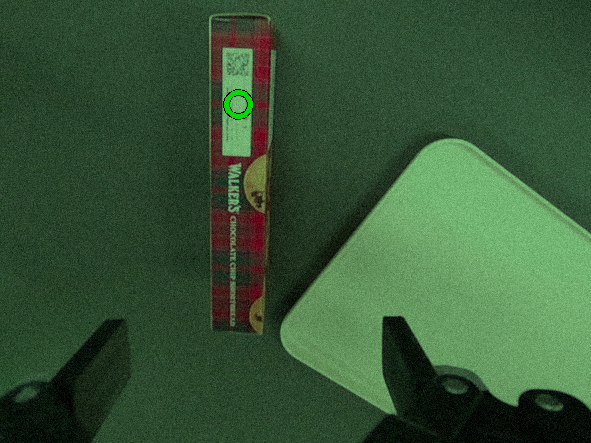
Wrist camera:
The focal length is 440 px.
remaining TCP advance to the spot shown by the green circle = 145 mm.
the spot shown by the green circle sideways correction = Left by 17 mm.
